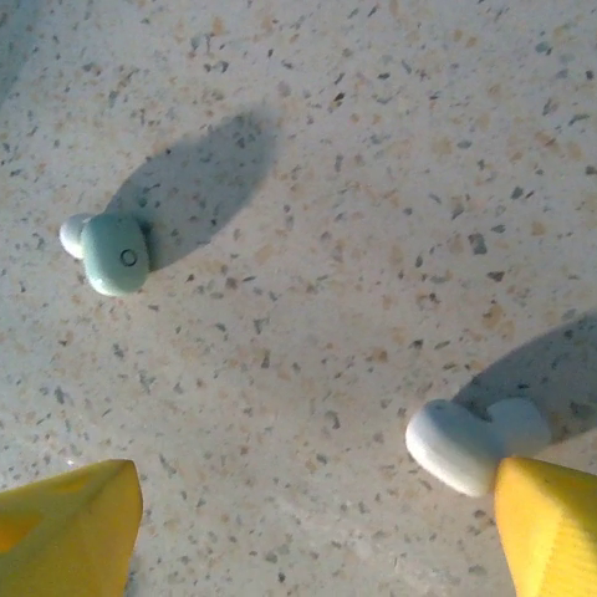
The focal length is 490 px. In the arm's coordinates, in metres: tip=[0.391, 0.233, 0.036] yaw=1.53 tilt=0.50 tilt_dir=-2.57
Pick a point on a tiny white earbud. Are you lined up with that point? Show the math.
Tiny white earbud: pixel (460, 447)
Going straight down, the gripper lands at: (346, 443)
Error right in the picture ~ 0.027 m
Error up in the picture ~ 0.005 m
Picture right, in the arm's axes = (cos(yaw), sin(yaw)) = (cos(1.53), sin(1.53)) = (0.041, 0.999)
Picture up, in the arm's axes = (-sin(yaw), cos(yaw)) = (-0.999, 0.041)
Move = error right * picture right + error up * picture up = 0.027 * (0.041, 0.999) + 0.005 * (-0.999, 0.041) = (-0.004, 0.027) m
Target = tip + move = (0.391, 0.233) + (-0.004, 0.027) = (0.387, 0.260) m
Distance to move = sqrt((-0.004)**2 + 0.027**2) = 0.027 m
Lined up (within 0.02 m)? 0.027 >= 0.02, so no
